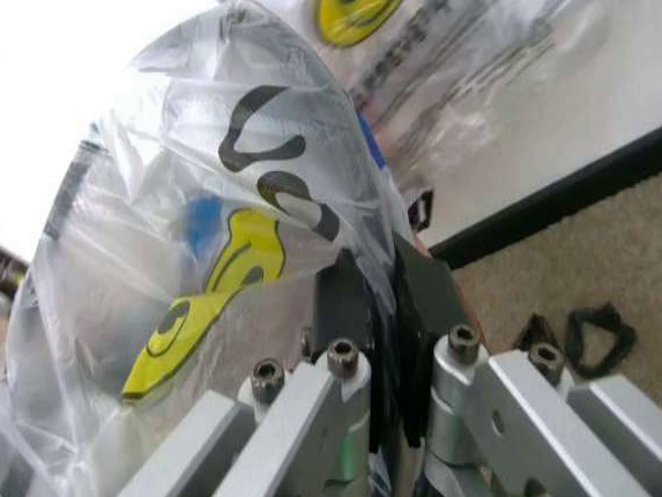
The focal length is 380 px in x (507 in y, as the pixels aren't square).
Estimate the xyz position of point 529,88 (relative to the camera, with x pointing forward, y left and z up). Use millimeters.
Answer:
(346, -185, 112)

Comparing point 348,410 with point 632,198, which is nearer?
point 348,410

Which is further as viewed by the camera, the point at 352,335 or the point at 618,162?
the point at 618,162

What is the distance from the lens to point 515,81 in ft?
1.132

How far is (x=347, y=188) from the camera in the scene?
11.8 cm

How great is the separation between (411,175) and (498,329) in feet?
0.708

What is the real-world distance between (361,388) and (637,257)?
473 millimetres

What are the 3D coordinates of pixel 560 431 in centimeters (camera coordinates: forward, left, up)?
(6.3, -3.9, -2.3)

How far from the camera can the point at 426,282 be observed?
104 mm

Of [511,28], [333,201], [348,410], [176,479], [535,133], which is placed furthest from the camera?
[535,133]

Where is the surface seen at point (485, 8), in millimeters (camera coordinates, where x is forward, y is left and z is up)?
(328, -137, 159)

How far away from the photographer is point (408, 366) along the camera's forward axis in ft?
0.322

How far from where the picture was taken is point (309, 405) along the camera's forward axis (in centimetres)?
7.1

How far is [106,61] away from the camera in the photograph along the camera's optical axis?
43.9 centimetres

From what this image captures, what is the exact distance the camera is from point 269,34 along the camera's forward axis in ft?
0.425

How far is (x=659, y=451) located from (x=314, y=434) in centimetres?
5.9

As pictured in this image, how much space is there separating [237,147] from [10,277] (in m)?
0.932

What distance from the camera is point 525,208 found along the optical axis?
47.5 cm

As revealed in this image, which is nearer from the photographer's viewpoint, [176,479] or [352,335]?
[176,479]

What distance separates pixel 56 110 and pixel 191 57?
0.479 meters

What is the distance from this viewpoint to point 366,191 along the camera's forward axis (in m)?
0.117

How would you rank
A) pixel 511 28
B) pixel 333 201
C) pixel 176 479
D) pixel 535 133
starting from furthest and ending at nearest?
pixel 535 133 > pixel 511 28 > pixel 333 201 > pixel 176 479

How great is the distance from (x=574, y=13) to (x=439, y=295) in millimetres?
325
